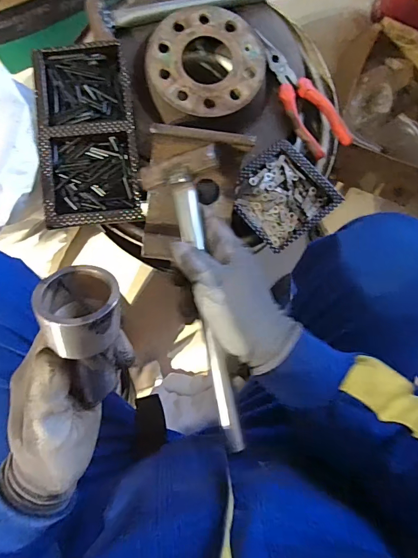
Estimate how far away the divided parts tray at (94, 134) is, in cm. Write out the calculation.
Edge pixels: (77, 44), (96, 224)
True size parallel to the image plane ≈ 22.1 cm
Size in pixels = √((96 - 77)² + (224 - 44)²) = 181 px
Focal length ≈ 380 px
Depth = focal length · true size / size in pixels = 380 · 22.1 / 181 = 46.4 cm
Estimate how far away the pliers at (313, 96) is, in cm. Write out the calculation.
Edge pixels: (255, 30), (351, 144)
True size parallel to the image plane ≈ 20.0 cm
Size in pixels = √((351 - 255)² + (144 - 30)²) = 149 px
Depth = focal length · true size / size in pixels = 380 · 20.0 / 149 = 51.0 cm
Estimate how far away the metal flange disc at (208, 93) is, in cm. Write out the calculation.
Edge pixels: (143, 64), (266, 64)
True size parallel to the image plane ≈ 15.4 cm
Size in pixels = 266 - 143 = 123 px
Depth = focal length · true size / size in pixels = 380 · 15.4 / 123 = 47.6 cm
